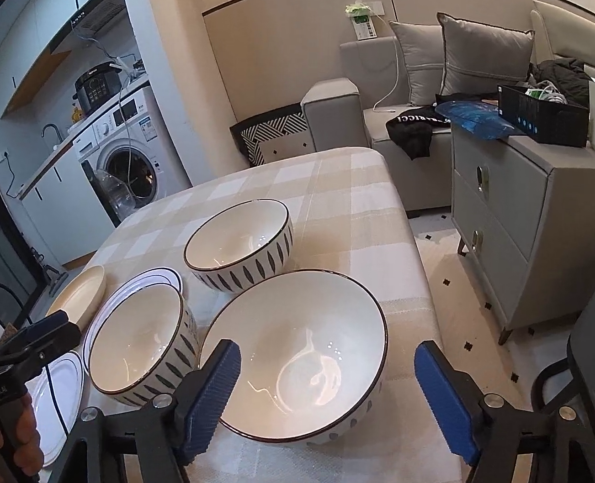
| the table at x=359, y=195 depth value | 38.7 centimetres. |
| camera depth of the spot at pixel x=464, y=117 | 47.6 centimetres. |
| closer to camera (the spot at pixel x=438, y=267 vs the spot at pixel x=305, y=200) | The spot at pixel x=305, y=200. |
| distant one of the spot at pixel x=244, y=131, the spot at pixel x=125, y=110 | The spot at pixel x=244, y=131. |
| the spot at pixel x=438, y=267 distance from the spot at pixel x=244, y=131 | 133.8 centimetres. |
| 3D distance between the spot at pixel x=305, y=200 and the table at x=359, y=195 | 8.2 centimetres. |
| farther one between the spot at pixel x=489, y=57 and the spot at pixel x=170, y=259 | The spot at pixel x=489, y=57. |
